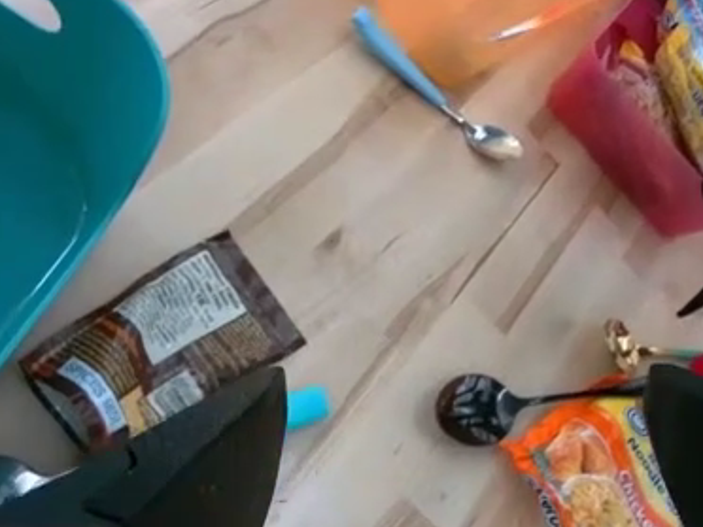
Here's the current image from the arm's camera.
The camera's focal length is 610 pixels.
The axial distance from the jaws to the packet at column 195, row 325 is 0.190 m.
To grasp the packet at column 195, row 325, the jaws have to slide left.
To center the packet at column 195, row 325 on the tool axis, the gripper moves 0.122 m left and 0.072 m down.
